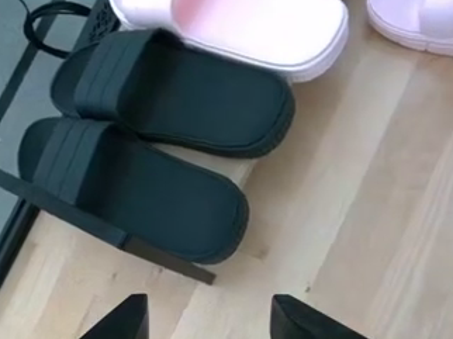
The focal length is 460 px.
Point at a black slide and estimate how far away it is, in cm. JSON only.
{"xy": [207, 104], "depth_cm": 38.7}
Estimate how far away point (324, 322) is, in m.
0.09
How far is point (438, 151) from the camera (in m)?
0.37
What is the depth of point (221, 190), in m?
0.37
